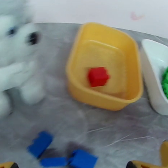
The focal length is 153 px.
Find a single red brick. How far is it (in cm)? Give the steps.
Position in the image: (98, 76)
Endpoints: (87, 78), (108, 75)
Span in pixels = sqrt((108 - 87)^2 + (78 - 75)^2) = 21 px
Actual span: about 4.9 cm
Distance from the camera = focal length * actual span / span in pixels = 153 * 4.9 / 21 = 35.7 cm
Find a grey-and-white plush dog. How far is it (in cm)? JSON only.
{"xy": [1, 54], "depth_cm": 16.5}
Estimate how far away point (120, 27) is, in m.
0.53
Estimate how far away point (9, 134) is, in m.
0.27
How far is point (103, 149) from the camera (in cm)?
28.4
